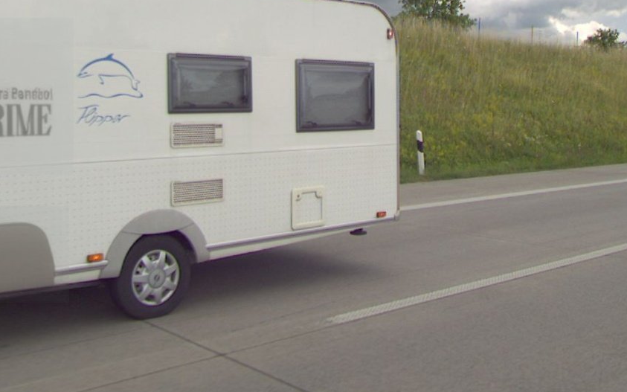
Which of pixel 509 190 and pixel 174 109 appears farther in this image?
pixel 509 190

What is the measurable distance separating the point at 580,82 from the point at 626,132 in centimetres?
590

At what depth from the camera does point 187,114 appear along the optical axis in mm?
5554

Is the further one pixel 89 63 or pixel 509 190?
pixel 509 190

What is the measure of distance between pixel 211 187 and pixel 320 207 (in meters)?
1.16

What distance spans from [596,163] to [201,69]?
719 inches

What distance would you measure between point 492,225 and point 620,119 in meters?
24.9

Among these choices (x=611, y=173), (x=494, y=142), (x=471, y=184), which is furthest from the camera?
(x=494, y=142)

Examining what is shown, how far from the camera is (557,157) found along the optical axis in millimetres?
21803

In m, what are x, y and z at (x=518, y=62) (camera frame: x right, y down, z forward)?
(10.00, -6.22, 35.45)

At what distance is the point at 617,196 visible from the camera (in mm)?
13231

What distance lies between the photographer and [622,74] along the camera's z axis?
42.3 metres

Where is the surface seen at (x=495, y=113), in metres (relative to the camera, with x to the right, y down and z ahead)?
(6.92, -3.03, 27.85)

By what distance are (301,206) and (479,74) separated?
27.2 m

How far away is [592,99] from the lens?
33824mm

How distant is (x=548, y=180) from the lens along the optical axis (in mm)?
16214

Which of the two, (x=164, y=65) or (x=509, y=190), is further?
(x=509, y=190)

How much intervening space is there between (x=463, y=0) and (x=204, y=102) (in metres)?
44.2

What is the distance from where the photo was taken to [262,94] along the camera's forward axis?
6.05 m

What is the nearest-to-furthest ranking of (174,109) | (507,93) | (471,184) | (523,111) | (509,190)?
(174,109) → (509,190) → (471,184) → (523,111) → (507,93)

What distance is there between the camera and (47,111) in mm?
4854

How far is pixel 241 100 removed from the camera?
19.1ft

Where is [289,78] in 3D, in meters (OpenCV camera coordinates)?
(-0.20, -0.95, 6.16)
